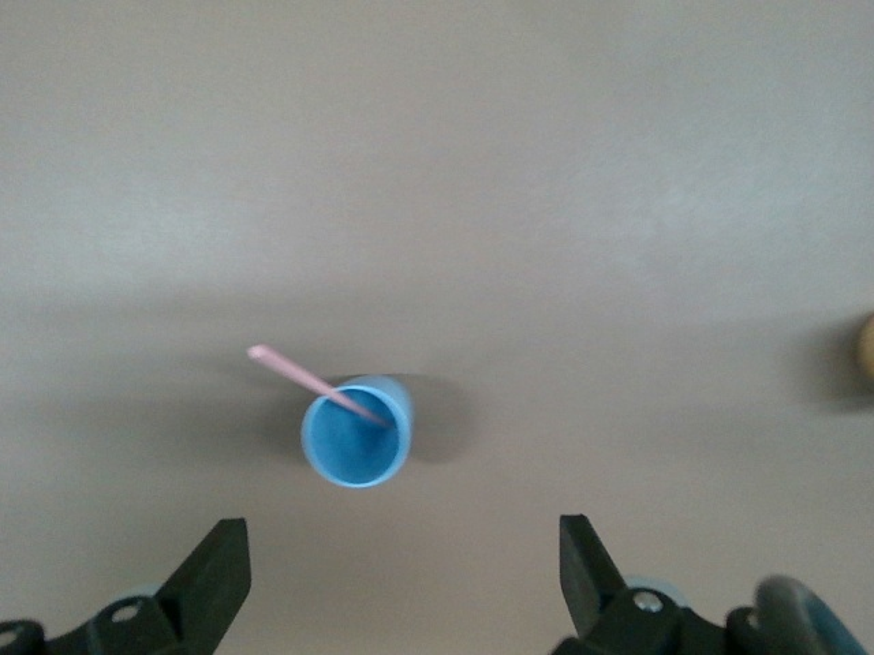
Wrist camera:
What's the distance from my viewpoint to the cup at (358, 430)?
The depth is 496 mm.

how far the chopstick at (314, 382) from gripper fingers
About 233 mm from the chopstick at (314, 382).

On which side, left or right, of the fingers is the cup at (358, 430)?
Left for the cup at (358, 430).

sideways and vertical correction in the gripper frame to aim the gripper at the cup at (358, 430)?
Shift 63 mm left and 73 mm down.

